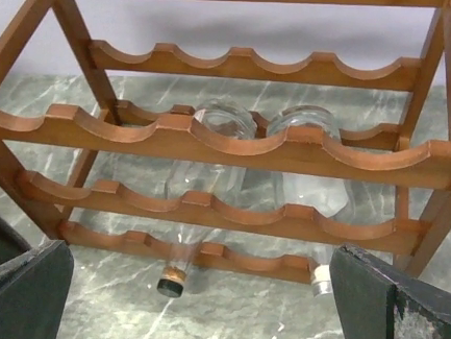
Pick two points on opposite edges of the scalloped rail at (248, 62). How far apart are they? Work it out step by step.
Physical span ≈ 39.2 cm
Edge pixels: (89, 51), (415, 75)
Span in the image = √((415 − 89)² + (75 − 51)²) = 327 px
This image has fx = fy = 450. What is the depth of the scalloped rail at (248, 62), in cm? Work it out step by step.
Distance from the camera = focal length × physical span ÷ span in the image = 450 × 39.2 ÷ 327 = 53.9 cm
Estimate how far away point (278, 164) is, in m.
0.340
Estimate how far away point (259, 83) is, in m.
0.706
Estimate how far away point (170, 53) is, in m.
0.548
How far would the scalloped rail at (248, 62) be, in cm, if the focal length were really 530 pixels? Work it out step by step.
Distance from the camera = focal length × physical span ÷ span in the image = 530 × 39.2 ÷ 327 = 63.5 cm
